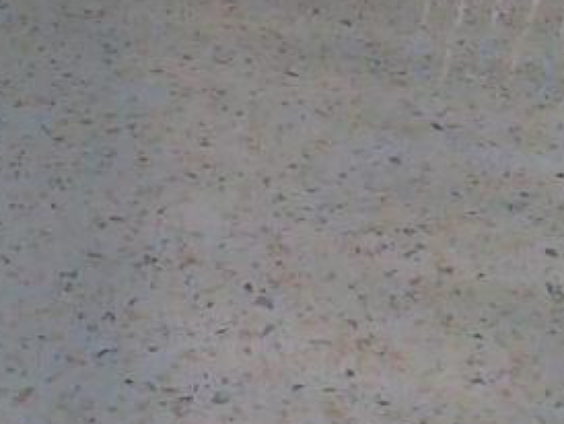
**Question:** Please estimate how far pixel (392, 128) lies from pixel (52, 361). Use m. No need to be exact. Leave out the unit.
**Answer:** 0.15

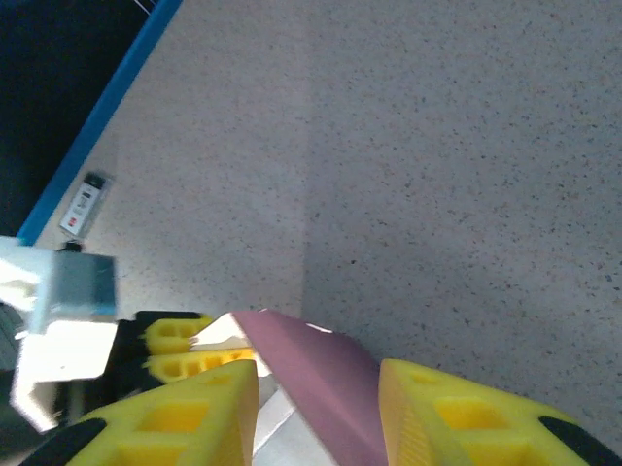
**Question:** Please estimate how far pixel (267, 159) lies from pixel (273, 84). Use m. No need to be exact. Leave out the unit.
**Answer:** 0.10

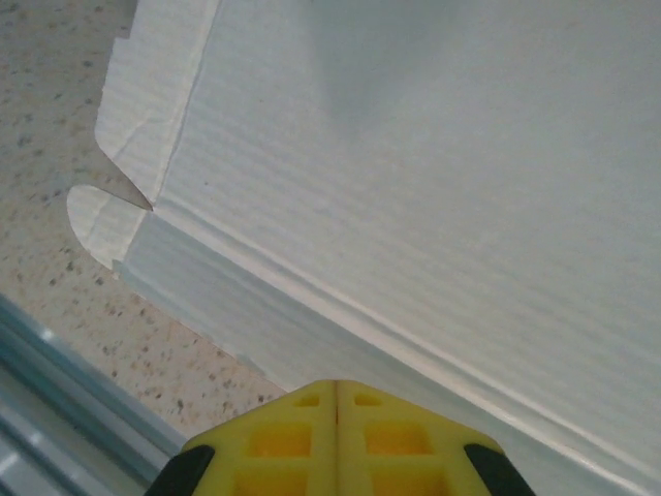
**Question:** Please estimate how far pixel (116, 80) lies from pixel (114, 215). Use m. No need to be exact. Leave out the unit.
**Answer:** 0.05

